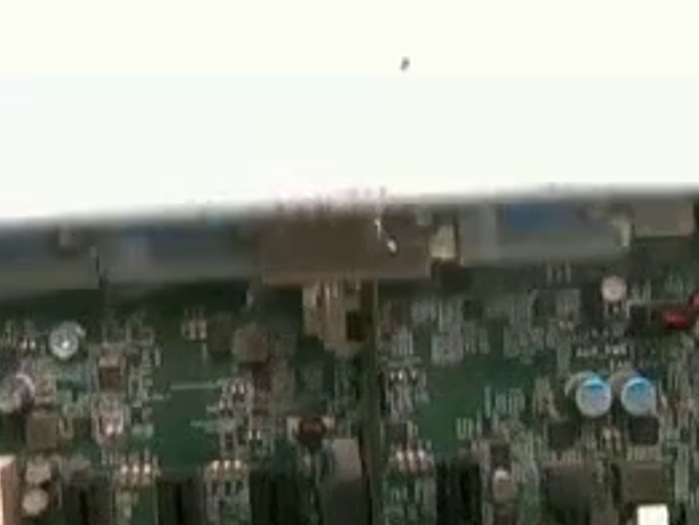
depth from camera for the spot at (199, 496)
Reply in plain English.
Its depth is about 22.7 centimetres.
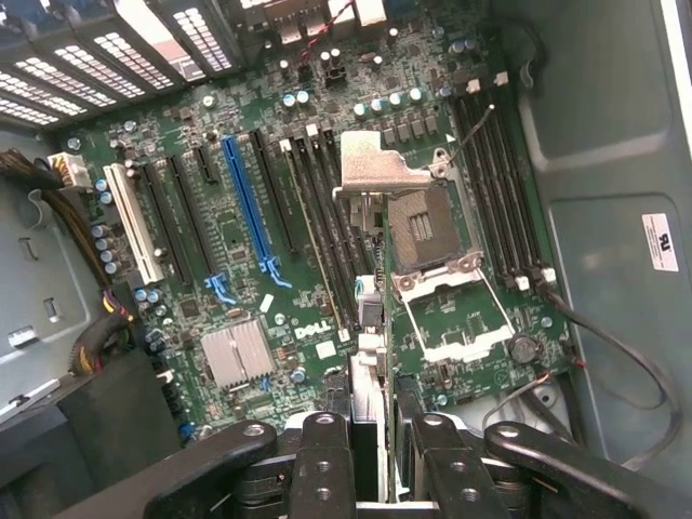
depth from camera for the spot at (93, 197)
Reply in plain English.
Its depth is about 30.4 centimetres.
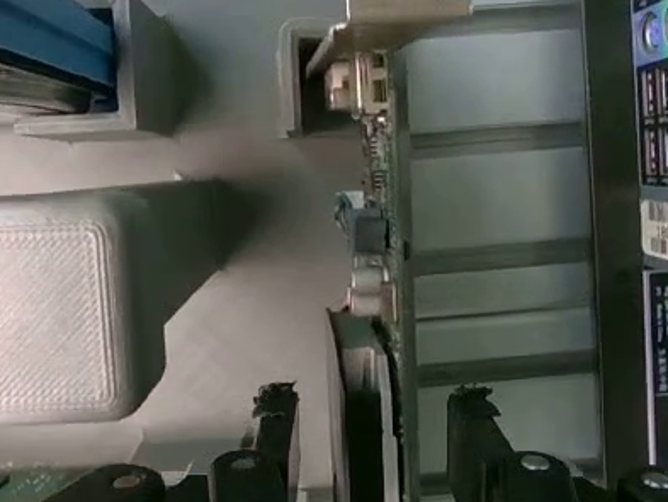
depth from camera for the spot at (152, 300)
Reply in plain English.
Its depth is about 9.2 centimetres.
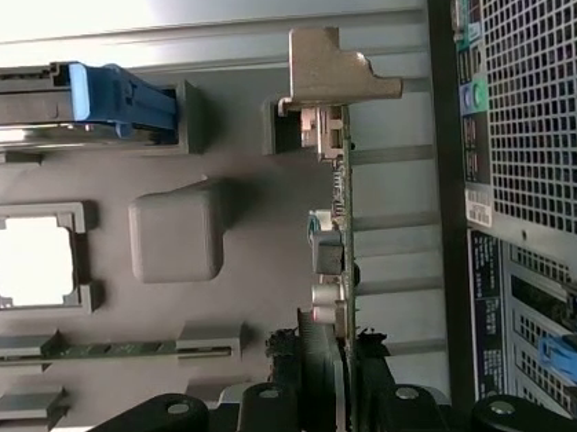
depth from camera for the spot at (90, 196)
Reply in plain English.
Its depth is about 31.7 centimetres.
